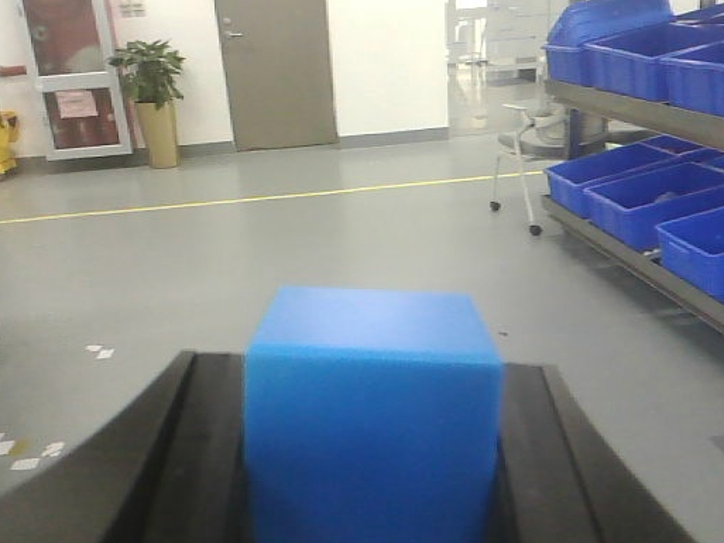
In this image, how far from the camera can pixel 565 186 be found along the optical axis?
2849 mm

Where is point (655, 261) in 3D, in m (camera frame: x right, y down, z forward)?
(0.960, -0.033, 2.320)

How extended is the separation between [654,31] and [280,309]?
274.5 centimetres

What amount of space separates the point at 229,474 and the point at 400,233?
3349 mm

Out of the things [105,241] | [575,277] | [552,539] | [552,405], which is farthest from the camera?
[105,241]

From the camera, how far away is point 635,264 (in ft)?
7.921

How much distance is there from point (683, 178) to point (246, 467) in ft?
9.342

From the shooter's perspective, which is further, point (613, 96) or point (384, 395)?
point (613, 96)

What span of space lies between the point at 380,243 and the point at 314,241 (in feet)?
1.100

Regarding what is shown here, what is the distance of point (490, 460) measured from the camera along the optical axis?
90mm

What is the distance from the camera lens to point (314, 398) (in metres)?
0.089

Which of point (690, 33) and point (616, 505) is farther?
point (690, 33)

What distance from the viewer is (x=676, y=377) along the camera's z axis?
2048 mm

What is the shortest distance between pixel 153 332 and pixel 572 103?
1833 millimetres

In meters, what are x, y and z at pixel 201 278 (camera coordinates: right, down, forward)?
(-0.704, 0.031, 3.043)

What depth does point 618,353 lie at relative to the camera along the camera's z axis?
7.229 feet

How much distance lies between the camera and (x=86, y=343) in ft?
8.290

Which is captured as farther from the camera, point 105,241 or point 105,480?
point 105,241

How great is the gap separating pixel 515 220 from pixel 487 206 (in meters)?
0.290

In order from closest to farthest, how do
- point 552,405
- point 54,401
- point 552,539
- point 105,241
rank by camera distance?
point 552,539
point 552,405
point 54,401
point 105,241

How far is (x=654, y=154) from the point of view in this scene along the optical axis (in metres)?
2.838

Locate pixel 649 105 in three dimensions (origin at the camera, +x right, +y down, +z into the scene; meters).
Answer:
(0.908, -0.527, 2.230)

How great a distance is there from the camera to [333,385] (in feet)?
0.290
